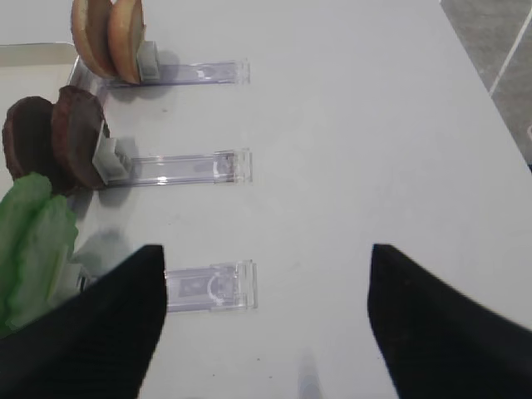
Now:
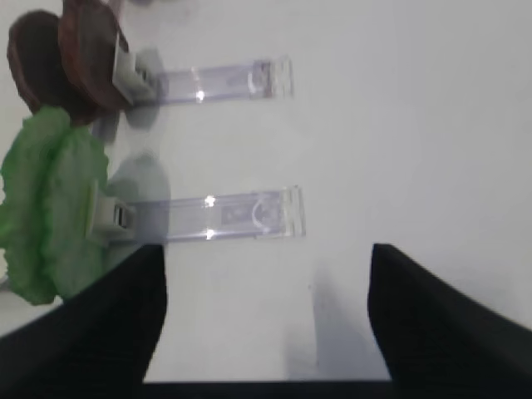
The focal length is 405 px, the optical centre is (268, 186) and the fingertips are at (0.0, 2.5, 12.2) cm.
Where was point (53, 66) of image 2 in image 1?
[41, 144]
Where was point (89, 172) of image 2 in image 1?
[60, 238]
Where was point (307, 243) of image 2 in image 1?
[259, 316]
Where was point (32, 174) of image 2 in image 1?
[15, 227]
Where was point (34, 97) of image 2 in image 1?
[20, 169]
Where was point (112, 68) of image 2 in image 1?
[94, 150]
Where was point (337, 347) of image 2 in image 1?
out of view
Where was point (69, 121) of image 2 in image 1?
[50, 190]
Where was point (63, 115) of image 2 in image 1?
[47, 182]
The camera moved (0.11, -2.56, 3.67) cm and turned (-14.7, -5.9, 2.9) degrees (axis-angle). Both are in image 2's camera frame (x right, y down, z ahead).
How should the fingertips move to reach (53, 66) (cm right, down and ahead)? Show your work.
In image 1: (41, 144)
Lens distortion: small
Without the rotation = (41, 144) rotated by (14.7, 5.9, -2.9) degrees = (78, 50)
Shift in x = 78 − 53 = 25 px
Pixels from centre = 78 − 268 = -190 px
Depth = (focal length × move right − pixels from centre × move ahead) / shift = (405 × 0.11 − (-190) × 3.67) / 25 = (44.55 − (-697.3)) / 25 = 741.85 / 25 = 29.7 cm
Right of the camera ≈ -15.6 cm
Down from the camera ≈ -8.7 cm
Offset = (right, down, depth) − fingertips = (-15.6, -8.7, 29.7) − (0.0, 2.5, 12.2) = (-15.6, -11.2, 17.5) cm
Would the fingertips close on that exact spot? no
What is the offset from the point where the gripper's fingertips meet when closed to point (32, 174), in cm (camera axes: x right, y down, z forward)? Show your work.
In image 1: (15, 227)
Lens distortion: small
Without the rotation = (15, 227) rotated by (14.7, 5.9, -2.9) degrees = (69, 134)
Shift in y = 134 − 174 = -40 px
Pixels from centre = 134 − 186 = -52 px
Depth = (focal length × move down − pixels from centre × move ahead) / shift = (405 × (-2.56) − (-52) × 3.67) / (-40) = (-1036.8 − (-190.84)) / (-40) = -845.96 / (-40) = 21.1 cm
Right of the camera ≈ -12.1 cm
Down from the camera ≈ -0.6 cm
Offset = (right, down, depth) − fingertips = (-12.1, -0.6, 21.1) − (0.0, 2.5, 12.2) = (-12.1, -3.1, 8.9) cm
Would the fingertips close on that exact spot? no
